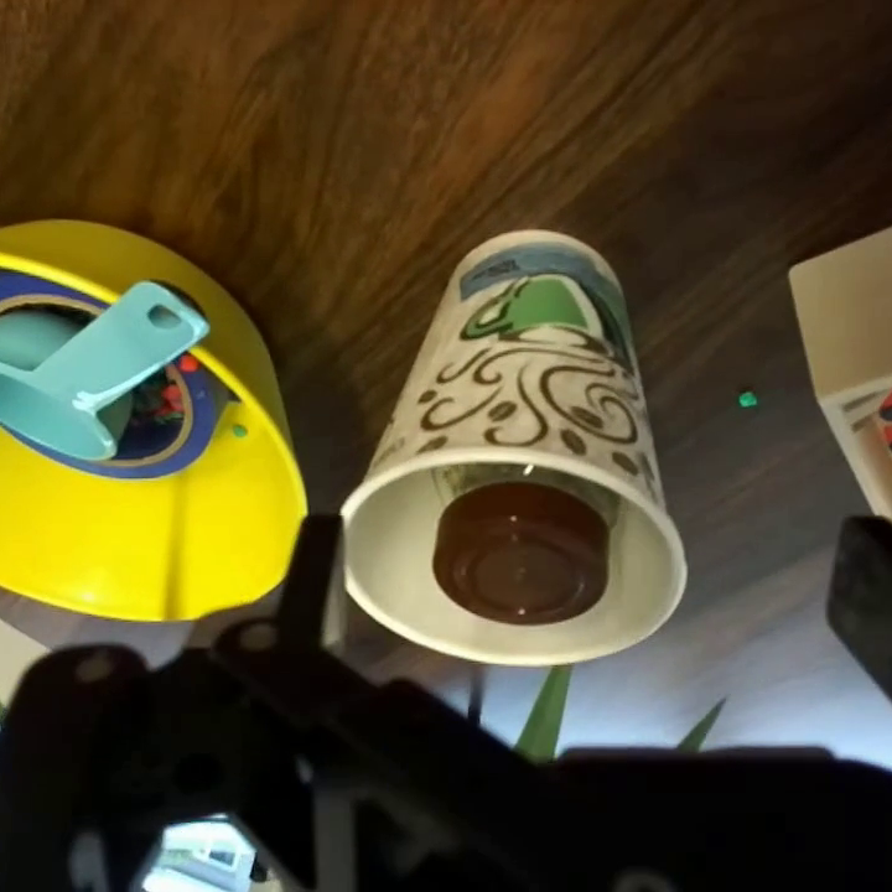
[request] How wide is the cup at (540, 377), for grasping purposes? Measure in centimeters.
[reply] 7.8 centimeters
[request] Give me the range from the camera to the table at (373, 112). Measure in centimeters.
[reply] 26.8 centimeters
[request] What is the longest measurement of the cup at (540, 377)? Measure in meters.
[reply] 0.118 meters
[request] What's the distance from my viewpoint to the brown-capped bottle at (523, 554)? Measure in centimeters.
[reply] 22.0 centimeters
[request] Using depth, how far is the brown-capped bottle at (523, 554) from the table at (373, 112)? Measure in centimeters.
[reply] 13.9 centimeters
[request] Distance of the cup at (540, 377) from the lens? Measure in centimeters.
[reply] 22.6 centimeters
